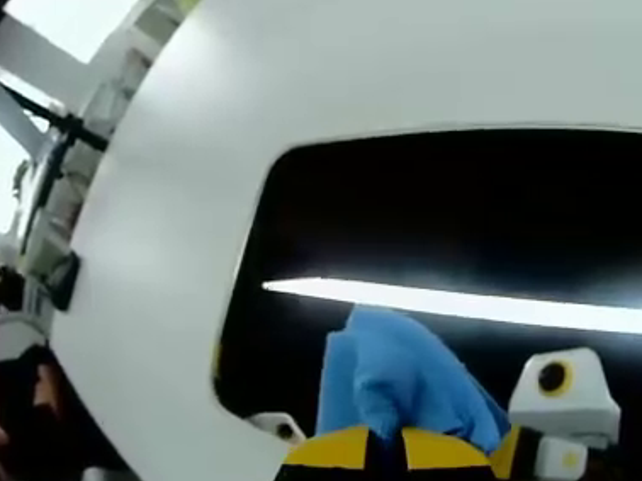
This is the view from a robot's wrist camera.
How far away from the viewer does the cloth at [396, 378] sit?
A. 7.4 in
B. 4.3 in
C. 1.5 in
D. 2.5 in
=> B
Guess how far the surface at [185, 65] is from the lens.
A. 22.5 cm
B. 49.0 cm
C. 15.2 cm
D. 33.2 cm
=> B
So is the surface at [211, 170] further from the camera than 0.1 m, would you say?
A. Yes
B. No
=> A
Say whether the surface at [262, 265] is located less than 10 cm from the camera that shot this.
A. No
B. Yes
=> A
